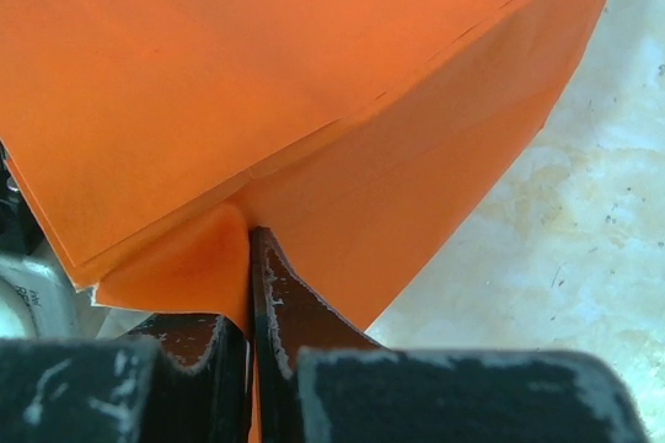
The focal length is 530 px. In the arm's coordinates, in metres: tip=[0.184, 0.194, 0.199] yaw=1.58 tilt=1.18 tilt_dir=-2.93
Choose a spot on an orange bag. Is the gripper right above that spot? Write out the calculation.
Orange bag: pixel (259, 43)
Going straight down, the gripper lands at: (251, 236)
Gap right in the picture ≈ 0.010 m
Gap up in the picture ≈ 0.049 m
Picture right, in the arm's axes = (cos(yaw), sin(yaw)) = (cos(1.58), sin(1.58)) = (-0.009, 1.000)
Picture up, in the arm's axes = (-sin(yaw), cos(yaw)) = (-1.000, -0.009)
Move = gap right × picture right + gap up × picture up = 0.010 × (-0.009, 1.000) + 0.049 × (-1.000, -0.009) = (-0.049, 0.010) m
Goal = tip + move = (0.184, 0.194) + (-0.049, 0.010) = (0.135, 0.204) m
Distance to move = √((-0.049)² + 0.010²) = 0.050 m
Lined up (within 0.02 m)? 0.050 ≥ 0.02, so no
